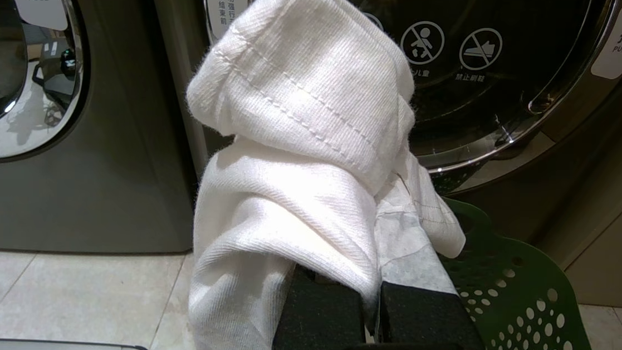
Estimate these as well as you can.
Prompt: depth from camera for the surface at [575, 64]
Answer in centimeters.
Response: About 44.0 centimeters.

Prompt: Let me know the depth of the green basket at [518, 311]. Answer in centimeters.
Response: About 56.7 centimeters.

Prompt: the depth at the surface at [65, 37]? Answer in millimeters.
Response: About 485 millimeters.

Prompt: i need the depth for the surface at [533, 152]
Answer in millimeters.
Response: About 515 millimeters.

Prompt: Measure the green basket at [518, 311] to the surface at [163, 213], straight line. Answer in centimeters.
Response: About 67.0 centimeters.

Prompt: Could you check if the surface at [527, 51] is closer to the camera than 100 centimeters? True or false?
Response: True.

